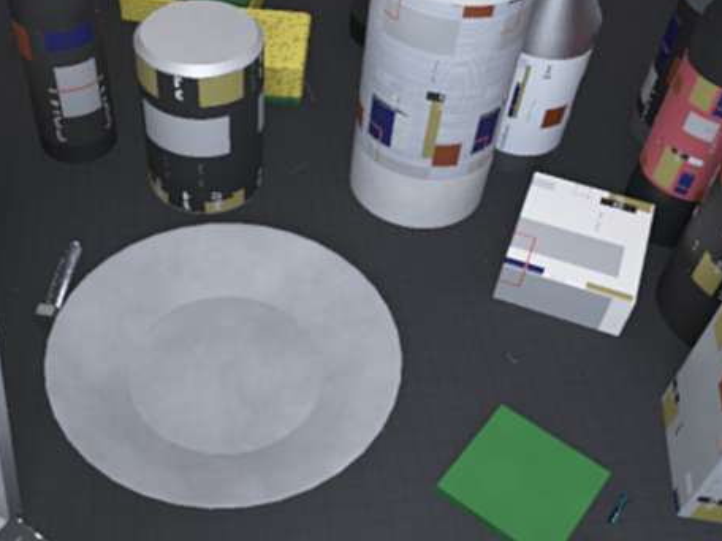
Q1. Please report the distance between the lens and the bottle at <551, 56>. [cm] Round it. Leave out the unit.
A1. 54

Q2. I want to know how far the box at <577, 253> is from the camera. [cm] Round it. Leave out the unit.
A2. 52

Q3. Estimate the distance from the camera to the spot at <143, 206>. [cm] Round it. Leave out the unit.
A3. 55

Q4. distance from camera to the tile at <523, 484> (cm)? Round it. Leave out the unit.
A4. 44

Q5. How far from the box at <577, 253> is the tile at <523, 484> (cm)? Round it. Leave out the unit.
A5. 15

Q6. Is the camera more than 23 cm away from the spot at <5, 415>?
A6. Yes

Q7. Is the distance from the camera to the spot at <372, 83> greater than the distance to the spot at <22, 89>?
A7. No

